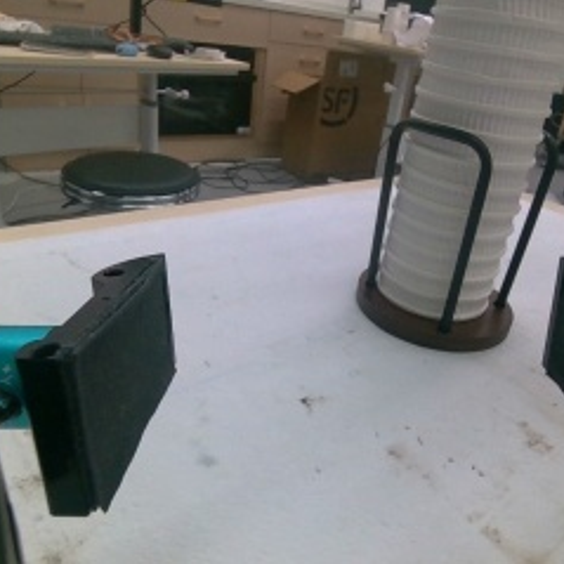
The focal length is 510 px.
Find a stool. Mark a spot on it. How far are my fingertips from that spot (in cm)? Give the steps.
Where the fingertips would meet: at (361, 309), depth ≈ 11.2 cm
Stool: at (114, 180), depth ≈ 113.3 cm
Forward = object depth - fingertip depth = 113.3 - 11.2 = 102.1 cm
Right of the fingertips ≈ -45.0 cm
Down from the fingertips ≈ -22.4 cm
Total distance = sqrt(forward^2 + right^2 + down^2) = sqrt(102.1^2 + (-45.0)^2 + (-22.4)^2) = 113.8 cm
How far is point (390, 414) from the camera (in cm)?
25.7
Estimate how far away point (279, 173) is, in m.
2.795
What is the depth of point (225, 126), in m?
2.753
